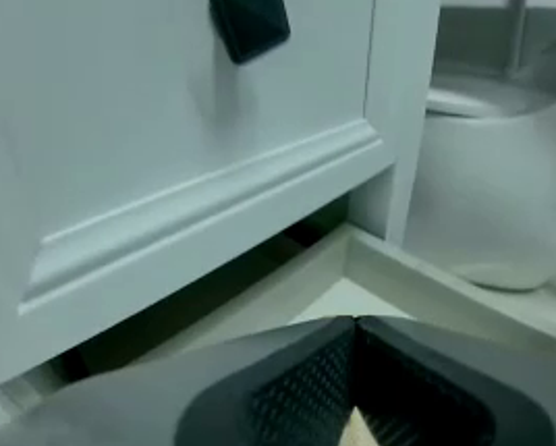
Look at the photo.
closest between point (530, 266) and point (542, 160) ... point (542, 160)
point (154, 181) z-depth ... 5 in
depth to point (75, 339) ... 5 in
